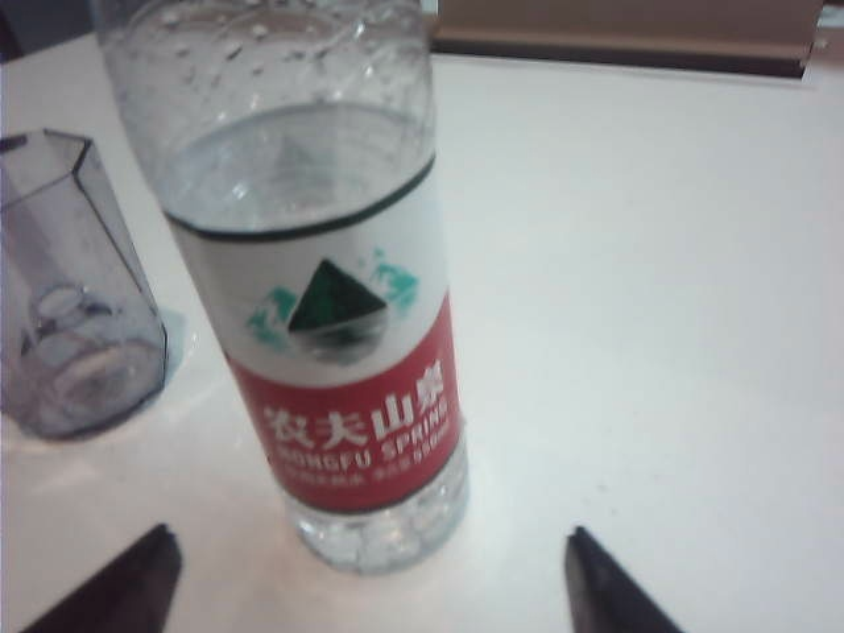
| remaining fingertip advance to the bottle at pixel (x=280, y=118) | 40 mm. |
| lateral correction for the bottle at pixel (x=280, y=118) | Left. |
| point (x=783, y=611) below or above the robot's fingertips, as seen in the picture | Below. |
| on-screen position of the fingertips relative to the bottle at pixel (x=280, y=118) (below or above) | Below. |
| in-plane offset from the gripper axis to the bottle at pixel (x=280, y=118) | Left by 17 mm, then up by 57 mm. |
